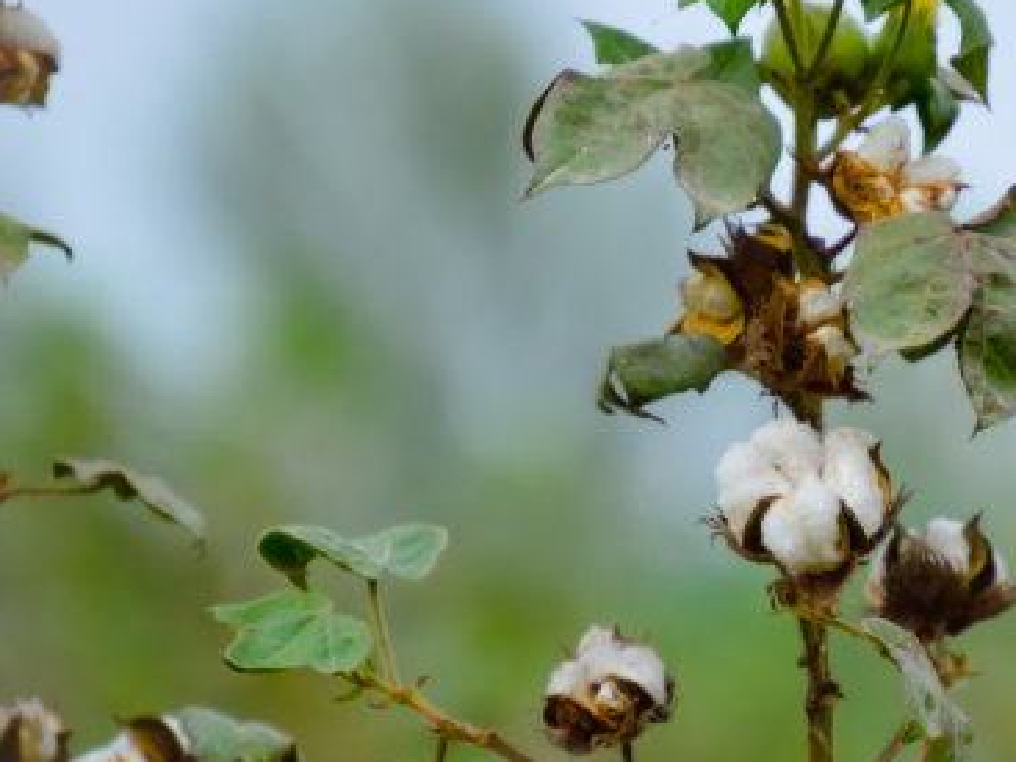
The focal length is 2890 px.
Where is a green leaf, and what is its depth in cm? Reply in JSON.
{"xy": [654, 117], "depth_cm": 98.0}
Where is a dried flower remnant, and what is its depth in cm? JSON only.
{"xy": [770, 317], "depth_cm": 98.8}
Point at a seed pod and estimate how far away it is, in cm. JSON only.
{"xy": [804, 497], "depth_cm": 95.3}
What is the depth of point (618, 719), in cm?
96.7
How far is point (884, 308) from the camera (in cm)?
95.0
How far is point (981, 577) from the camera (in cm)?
103.3
